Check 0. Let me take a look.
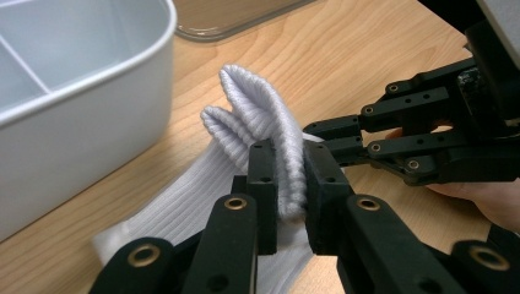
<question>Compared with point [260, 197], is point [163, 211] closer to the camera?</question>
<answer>Nope.</answer>
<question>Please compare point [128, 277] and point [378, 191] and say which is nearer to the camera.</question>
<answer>Point [128, 277].</answer>
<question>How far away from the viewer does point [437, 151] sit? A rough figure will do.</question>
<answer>~19cm.</answer>
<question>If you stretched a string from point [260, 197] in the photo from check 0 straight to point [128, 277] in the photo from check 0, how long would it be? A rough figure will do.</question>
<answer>~4cm.</answer>
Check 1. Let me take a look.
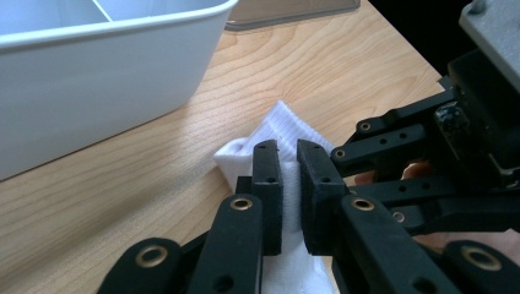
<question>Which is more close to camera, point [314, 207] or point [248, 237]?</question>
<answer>Point [248, 237].</answer>
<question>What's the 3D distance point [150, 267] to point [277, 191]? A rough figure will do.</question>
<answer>~4cm.</answer>
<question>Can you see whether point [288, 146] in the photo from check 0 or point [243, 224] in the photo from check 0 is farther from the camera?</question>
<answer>Point [288, 146] in the photo from check 0.</answer>
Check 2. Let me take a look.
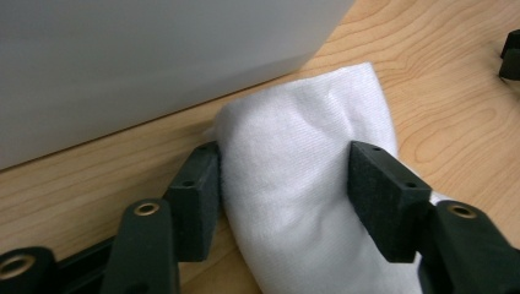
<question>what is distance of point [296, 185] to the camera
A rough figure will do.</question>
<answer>~9cm.</answer>
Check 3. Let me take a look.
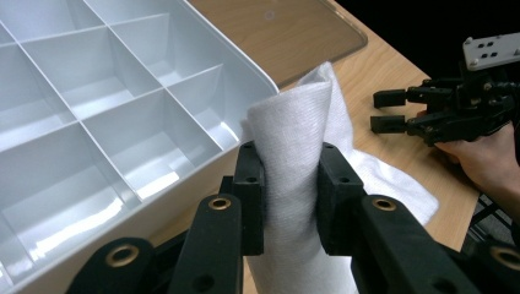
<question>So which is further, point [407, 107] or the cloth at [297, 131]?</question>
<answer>Point [407, 107].</answer>
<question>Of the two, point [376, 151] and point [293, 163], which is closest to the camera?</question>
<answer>Point [293, 163].</answer>
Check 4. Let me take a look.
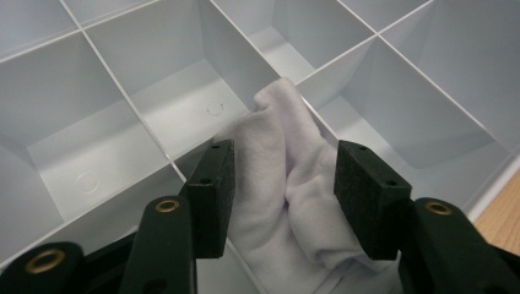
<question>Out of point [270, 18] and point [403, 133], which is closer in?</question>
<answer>Point [403, 133].</answer>
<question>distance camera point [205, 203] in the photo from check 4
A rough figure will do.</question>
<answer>~7cm.</answer>
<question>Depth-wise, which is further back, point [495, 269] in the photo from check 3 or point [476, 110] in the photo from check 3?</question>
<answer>Point [476, 110] in the photo from check 3.</answer>
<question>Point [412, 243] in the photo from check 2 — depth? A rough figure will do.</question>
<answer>~7cm.</answer>
